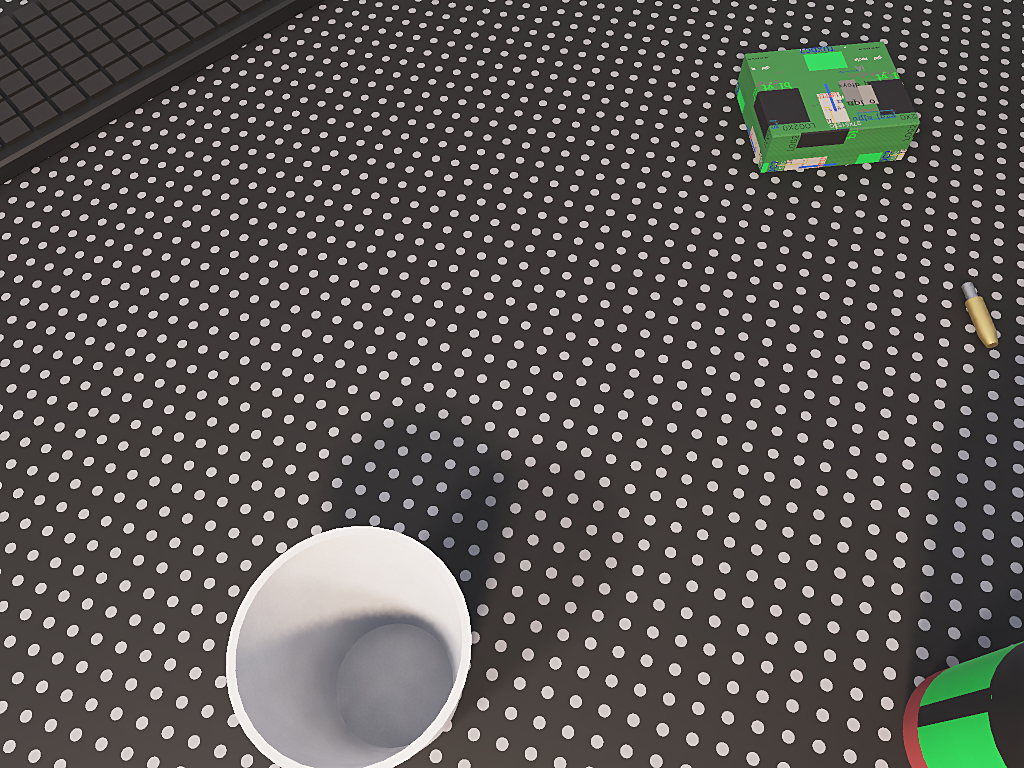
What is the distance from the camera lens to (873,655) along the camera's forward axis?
34.4 centimetres

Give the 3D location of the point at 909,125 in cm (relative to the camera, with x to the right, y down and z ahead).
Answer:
(22.4, -14.5, 45.0)

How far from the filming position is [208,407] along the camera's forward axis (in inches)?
16.24

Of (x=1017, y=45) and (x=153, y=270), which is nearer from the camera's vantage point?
(x=153, y=270)

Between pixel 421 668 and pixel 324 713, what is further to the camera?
pixel 421 668

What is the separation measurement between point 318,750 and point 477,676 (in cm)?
8.7

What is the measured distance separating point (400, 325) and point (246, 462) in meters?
0.107

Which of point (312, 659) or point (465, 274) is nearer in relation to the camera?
point (312, 659)

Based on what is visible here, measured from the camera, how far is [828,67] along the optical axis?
472 mm

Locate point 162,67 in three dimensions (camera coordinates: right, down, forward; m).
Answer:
(-0.225, -0.204, 0.514)

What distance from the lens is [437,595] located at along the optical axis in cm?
29.6

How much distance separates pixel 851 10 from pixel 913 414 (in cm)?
30.3

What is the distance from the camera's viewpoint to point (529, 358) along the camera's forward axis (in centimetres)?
42.0

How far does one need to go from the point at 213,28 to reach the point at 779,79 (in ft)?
1.191

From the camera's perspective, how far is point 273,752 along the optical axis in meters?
0.247

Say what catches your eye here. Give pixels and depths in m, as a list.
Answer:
- box (825, 107): 0.457 m

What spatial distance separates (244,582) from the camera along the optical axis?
36.9cm

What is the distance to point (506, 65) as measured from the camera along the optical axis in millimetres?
525
